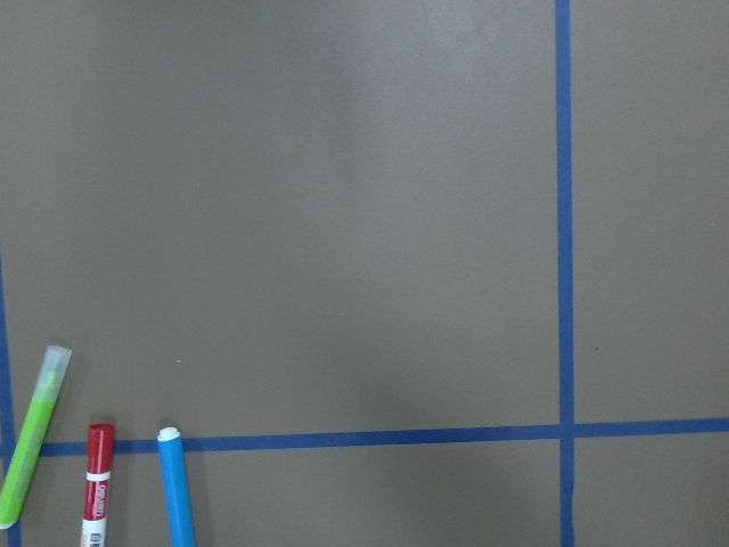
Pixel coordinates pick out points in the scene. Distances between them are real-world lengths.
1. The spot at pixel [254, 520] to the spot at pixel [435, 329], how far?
Roughly 18.6 centimeters
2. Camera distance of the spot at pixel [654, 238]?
Roughly 36.1 centimeters
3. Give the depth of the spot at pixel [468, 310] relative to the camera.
Roughly 36.5 centimeters
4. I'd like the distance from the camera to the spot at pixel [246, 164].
Roughly 36.3 centimeters
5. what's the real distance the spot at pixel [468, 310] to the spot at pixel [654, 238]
Roughly 13.6 centimeters
